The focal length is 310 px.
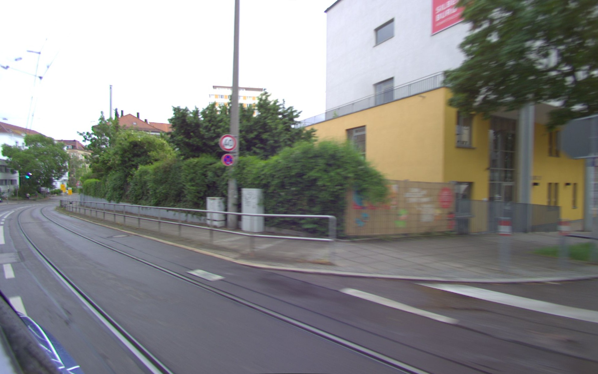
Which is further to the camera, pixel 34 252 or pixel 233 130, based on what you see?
pixel 233 130

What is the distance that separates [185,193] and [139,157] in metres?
9.46

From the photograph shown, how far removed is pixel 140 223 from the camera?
1398 centimetres

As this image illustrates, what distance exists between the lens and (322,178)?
845cm

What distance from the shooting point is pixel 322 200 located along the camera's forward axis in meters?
8.69

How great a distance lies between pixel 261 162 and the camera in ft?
35.9

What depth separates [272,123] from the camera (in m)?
12.3

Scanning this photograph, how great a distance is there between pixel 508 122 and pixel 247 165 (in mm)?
16549

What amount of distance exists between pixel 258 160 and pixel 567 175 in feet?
68.9

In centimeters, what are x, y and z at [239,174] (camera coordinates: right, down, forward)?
(-197, -41, 1108)

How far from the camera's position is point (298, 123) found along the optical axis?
14.6 m

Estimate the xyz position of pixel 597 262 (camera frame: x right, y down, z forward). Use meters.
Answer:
(6.59, 1.61, 6.74)

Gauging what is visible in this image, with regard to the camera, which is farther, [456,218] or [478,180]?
[478,180]

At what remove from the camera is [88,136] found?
28.8 metres

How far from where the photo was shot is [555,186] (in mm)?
19395

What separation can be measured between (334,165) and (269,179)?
93.1 inches

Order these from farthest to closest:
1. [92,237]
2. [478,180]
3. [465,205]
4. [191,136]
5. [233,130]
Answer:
[478,180] → [191,136] → [233,130] → [465,205] → [92,237]

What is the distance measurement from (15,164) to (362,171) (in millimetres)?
93140

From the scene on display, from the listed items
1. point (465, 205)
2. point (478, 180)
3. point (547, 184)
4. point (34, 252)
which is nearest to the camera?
point (34, 252)

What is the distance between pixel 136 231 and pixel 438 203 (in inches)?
411

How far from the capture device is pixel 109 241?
9317 mm

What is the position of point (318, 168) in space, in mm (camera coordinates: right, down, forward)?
(658, -481, 8588)
